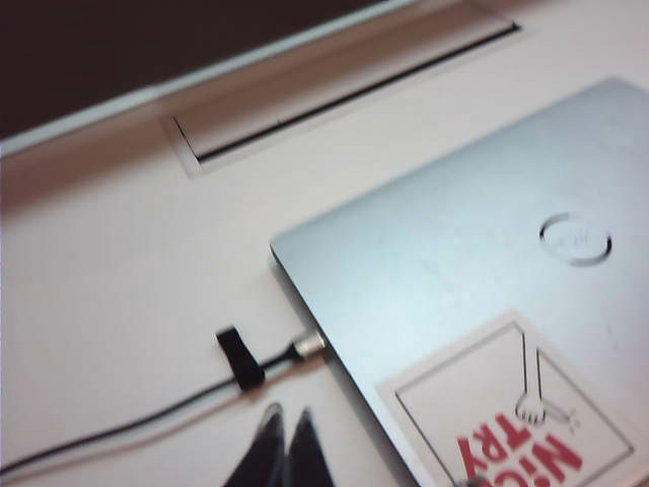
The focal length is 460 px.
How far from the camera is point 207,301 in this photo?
31.5cm

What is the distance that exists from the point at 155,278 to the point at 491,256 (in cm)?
23.3

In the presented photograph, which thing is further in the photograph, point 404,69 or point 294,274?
point 404,69

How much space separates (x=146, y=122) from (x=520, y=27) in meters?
0.41

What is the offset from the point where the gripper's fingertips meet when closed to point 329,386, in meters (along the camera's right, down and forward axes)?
(0.007, 0.043, 0.169)

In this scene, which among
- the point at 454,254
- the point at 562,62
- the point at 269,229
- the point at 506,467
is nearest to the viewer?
the point at 506,467

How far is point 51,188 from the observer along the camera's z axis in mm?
426

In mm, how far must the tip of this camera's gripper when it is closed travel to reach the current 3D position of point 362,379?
152

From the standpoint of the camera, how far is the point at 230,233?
355 millimetres

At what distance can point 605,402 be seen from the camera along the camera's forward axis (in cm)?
21.9

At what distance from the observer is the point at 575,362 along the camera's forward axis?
234mm

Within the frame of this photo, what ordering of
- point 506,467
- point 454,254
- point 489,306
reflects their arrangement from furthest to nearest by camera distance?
point 454,254 → point 489,306 → point 506,467

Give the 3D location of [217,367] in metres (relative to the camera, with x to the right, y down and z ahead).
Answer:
(-0.071, 0.075, 0.281)

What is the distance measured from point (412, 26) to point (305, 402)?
0.45 m

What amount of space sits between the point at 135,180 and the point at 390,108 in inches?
9.62

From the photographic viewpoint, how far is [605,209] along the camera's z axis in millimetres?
297

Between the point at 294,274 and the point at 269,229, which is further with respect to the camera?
the point at 269,229

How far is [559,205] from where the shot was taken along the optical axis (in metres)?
0.30

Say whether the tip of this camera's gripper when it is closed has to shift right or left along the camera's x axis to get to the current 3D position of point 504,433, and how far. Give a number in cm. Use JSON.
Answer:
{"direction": "right", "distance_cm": 8.9}

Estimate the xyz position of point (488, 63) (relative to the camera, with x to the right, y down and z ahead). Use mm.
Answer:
(155, -182, 464)

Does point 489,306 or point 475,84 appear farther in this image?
point 475,84

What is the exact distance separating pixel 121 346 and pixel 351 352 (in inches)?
6.14

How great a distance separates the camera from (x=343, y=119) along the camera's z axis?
17.15 inches

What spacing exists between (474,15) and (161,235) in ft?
1.40

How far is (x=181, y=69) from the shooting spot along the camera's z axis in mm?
497

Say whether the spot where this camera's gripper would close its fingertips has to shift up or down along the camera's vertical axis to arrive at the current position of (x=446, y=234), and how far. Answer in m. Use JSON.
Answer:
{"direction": "up", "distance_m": 0.044}

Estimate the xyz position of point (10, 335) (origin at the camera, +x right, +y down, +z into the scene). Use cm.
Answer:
(-22.3, 6.3, 32.0)
